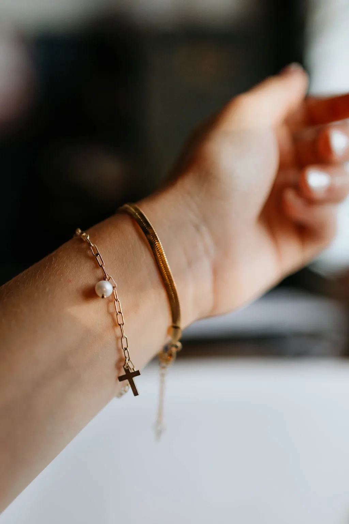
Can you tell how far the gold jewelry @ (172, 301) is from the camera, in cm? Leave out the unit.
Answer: 24.9
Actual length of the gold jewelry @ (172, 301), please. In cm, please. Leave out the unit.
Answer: 9.3
